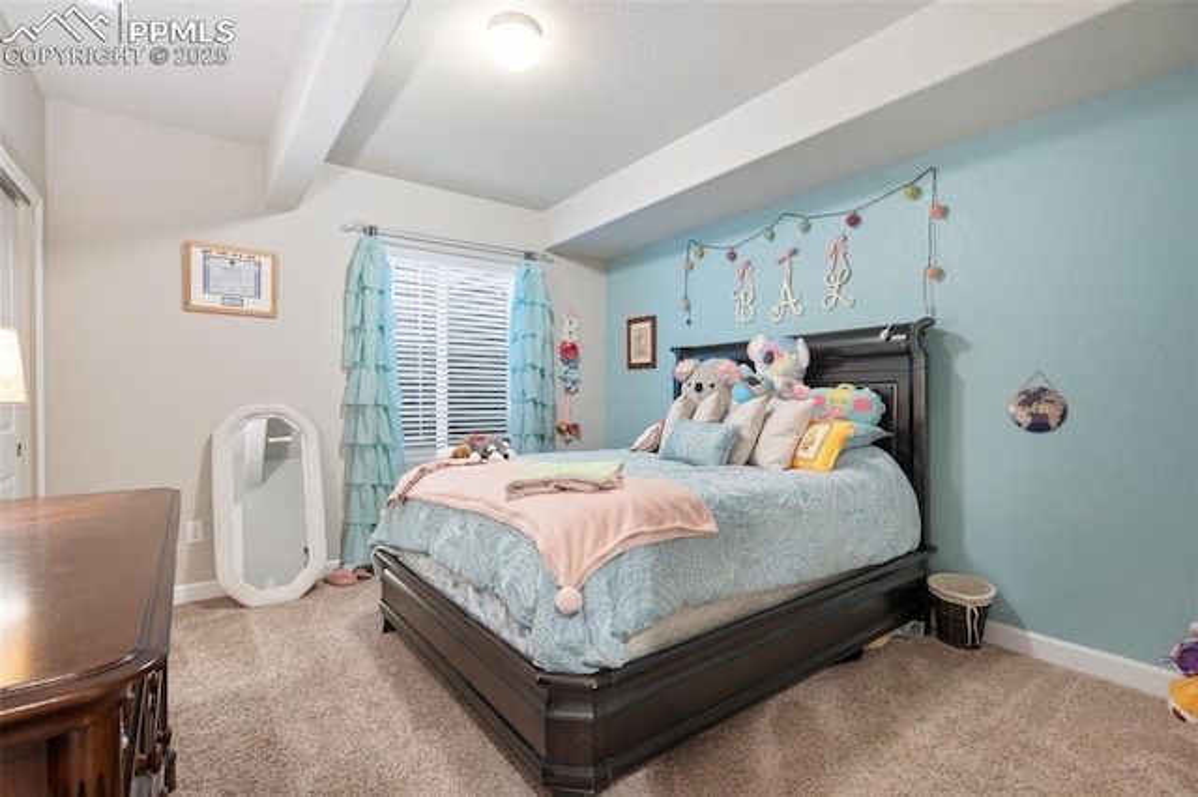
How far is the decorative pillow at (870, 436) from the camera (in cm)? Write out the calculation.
Opposite edges: (847, 442), (891, 434)
Real size ≈ 21.6 cm
Apparent size = √((891 - 847)² + (442 - 434)²) = 45 px
Focal length ≈ 540 px
Depth = focal length · real size / apparent size = 540 · 21.6 / 45 = 259.2 cm
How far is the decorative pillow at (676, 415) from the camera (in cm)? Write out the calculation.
Opposite edges: (697, 403), (659, 442)
Real size ≈ 31.3 cm
Apparent size = √((697 - 659)² + (442 - 403)²) = 54 px
Depth = focal length · real size / apparent size = 540 · 31.3 / 54 = 313.0 cm
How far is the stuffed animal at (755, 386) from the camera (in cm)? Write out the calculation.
Opposite edges: (731, 388), (774, 388)
Real size ≈ 23.8 cm
Apparent size = 774 - 731 = 43 px
Depth = focal length · real size / apparent size = 540 · 23.8 / 43 = 298.9 cm
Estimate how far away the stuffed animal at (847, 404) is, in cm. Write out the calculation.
Opposite edges: (809, 397), (885, 408)
Real size ≈ 39.3 cm
Apparent size = √((885 - 809)² + (408 - 397)²) = 77 px
Depth = focal length · real size / apparent size = 540 · 39.3 / 77 = 275.6 cm
